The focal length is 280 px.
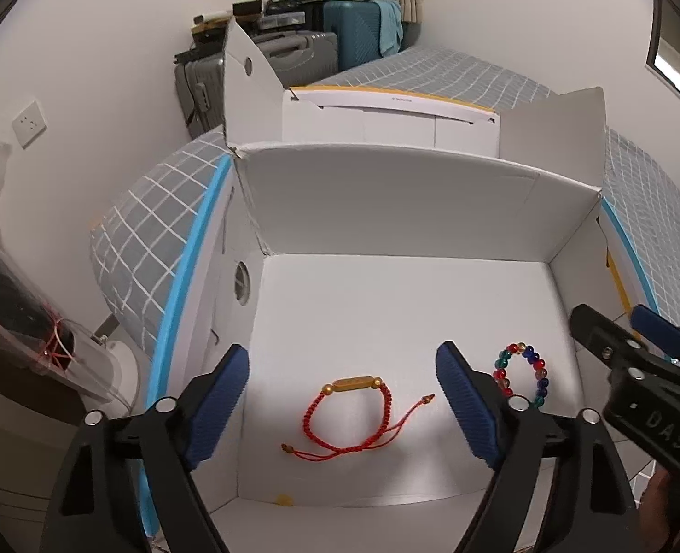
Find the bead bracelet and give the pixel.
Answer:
[534, 353]

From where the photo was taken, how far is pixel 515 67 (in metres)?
0.73

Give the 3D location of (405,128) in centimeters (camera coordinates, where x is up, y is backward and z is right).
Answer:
(21.9, -37.1, 9.7)

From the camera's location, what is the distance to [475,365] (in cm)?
21.4

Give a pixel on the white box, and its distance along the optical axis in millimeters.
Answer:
(389, 214), 227 millimeters

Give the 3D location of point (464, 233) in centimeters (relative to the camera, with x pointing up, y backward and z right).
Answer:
(4.0, -24.4, 11.6)

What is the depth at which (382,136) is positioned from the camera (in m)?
0.37

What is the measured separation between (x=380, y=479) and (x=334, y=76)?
84.4 cm

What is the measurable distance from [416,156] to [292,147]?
0.280 ft

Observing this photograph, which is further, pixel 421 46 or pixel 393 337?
pixel 421 46

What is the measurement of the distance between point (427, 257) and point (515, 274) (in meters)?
0.10

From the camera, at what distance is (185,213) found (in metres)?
0.30

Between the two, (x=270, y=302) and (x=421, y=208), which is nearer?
(x=421, y=208)

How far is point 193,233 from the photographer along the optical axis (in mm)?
133

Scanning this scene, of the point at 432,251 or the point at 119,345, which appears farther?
the point at 119,345

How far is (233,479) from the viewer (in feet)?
0.51

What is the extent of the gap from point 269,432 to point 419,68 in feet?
3.30

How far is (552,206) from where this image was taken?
202 mm

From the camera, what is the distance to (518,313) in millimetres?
241

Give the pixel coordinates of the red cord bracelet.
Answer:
[353, 383]
